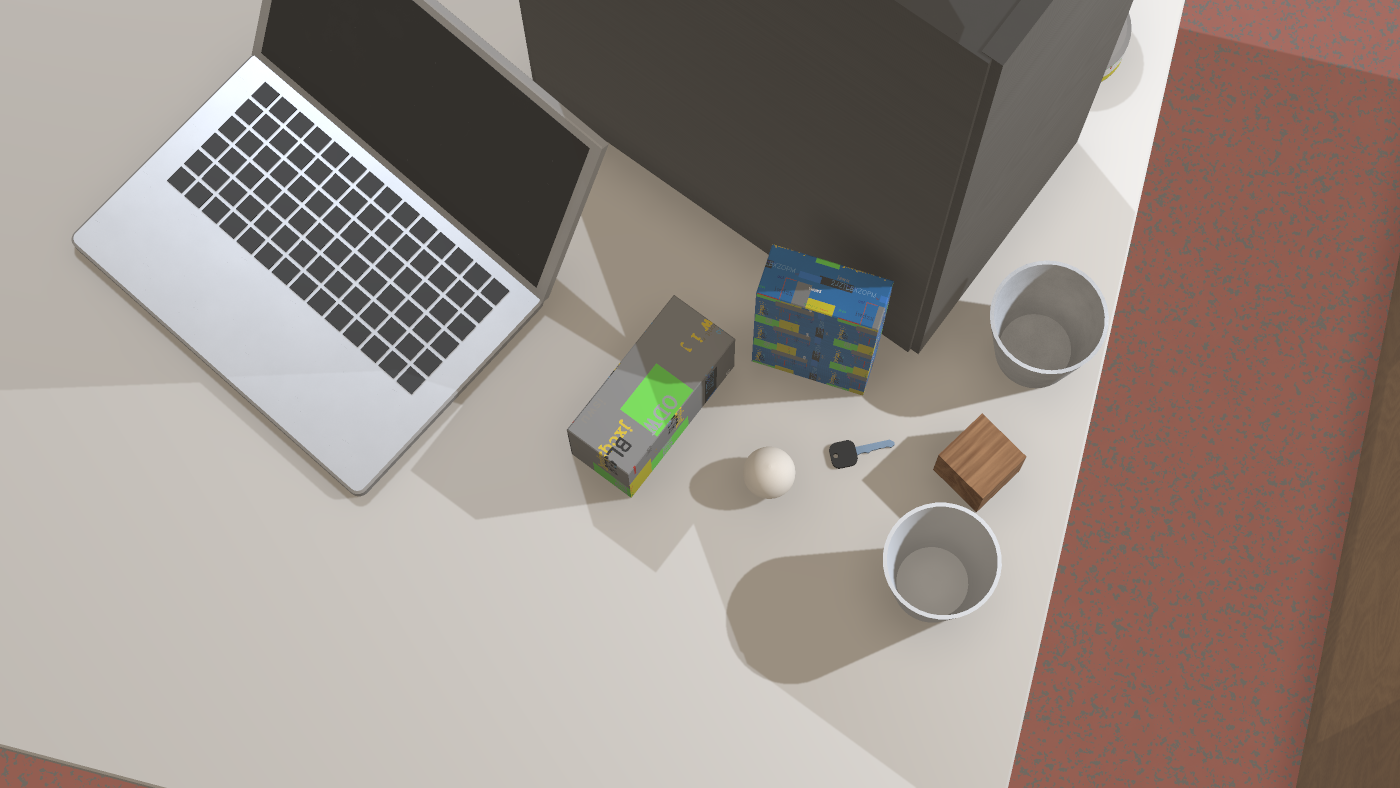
- the laptop located at column 353, row 222 range from camera: 194 cm
- the box located at column 819, row 319 z-depth: 177 cm
- the cup located at column 941, row 562 depth estimate: 188 cm
- measured distance the ball located at column 769, row 472 to the point at column 1372, row 414: 92 cm
- the ball located at column 769, row 472 distance from lens: 186 cm
